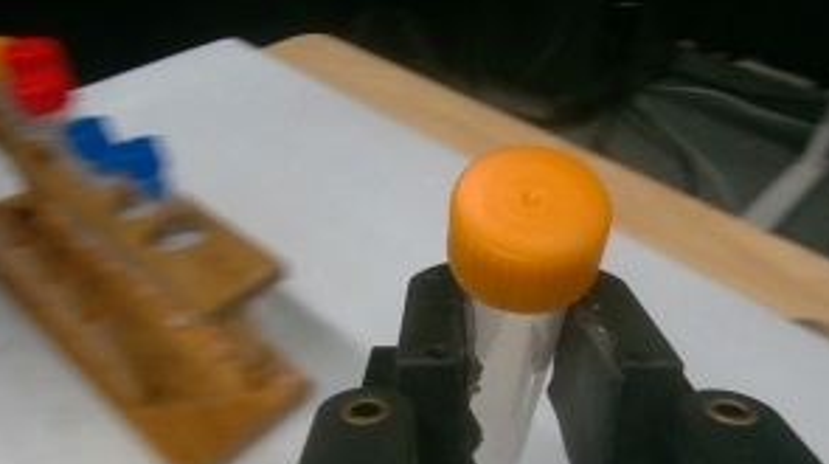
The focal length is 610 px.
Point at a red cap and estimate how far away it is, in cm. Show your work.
Pixel: (40, 88)
Edge pixels: (38, 70), (45, 115)
Size in the image = √((45 − 38)² + (115 − 70)²) = 46 px
Actual size ≈ 1.7 cm
Distance from the camera = focal length × actual size ÷ size in the image = 610 × 1.7 ÷ 46 = 22.5 cm
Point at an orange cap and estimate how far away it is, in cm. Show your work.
Pixel: (529, 212)
Edge pixels: (529, 147), (529, 310)
Size in the image = 310 − 147 = 163 px
Actual size ≈ 1.8 cm
Distance from the camera = focal length × actual size ÷ size in the image = 610 × 1.8 ÷ 163 = 6.7 cm
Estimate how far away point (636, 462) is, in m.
0.077
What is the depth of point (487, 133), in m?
0.503
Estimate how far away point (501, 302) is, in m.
0.069
